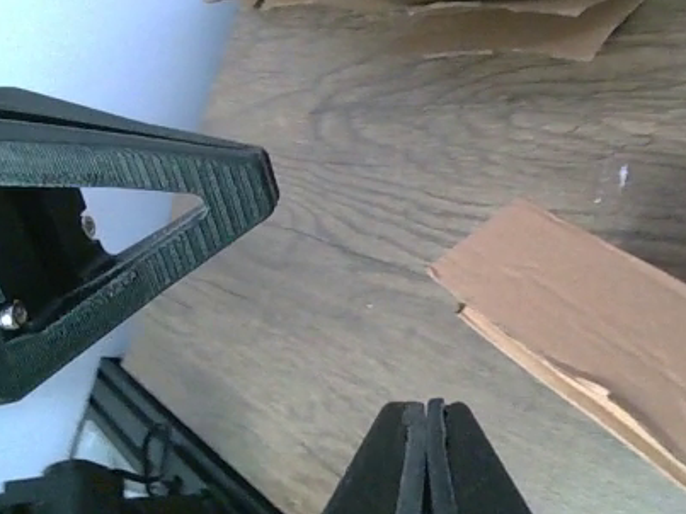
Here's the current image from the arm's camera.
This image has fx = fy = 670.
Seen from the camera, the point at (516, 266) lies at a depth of nine inches.
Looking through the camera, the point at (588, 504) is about twelve inches away.
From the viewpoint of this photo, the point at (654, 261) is twelve inches away.
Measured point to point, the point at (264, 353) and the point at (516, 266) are thirteen inches apart.
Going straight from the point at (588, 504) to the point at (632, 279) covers six inches.
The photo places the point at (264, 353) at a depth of twenty-one inches.
